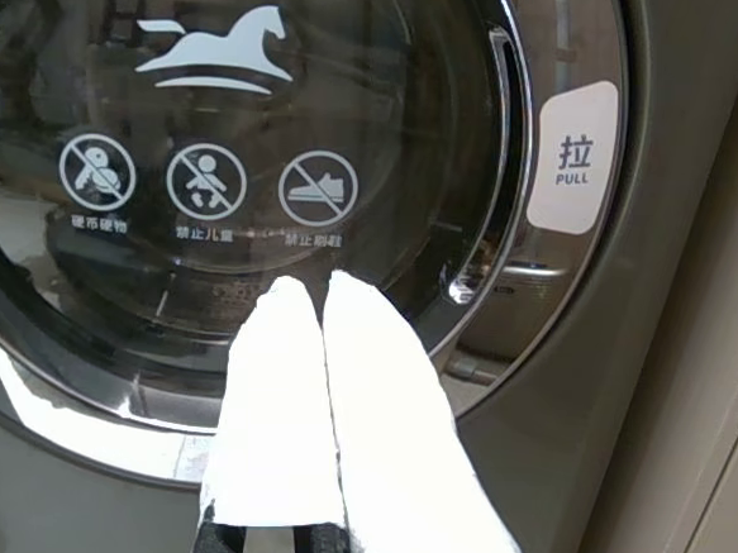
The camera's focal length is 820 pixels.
Test: the white pull label at (582, 111) width greater than 1.1 in?
Yes.
Estimate the distance between the camera and the white pull label at (582, 111). Measure in inches. A rough figure will do.
20
Work out how long the white pull label at (582, 111) is. Measure in inches. A rough figure will do.
4
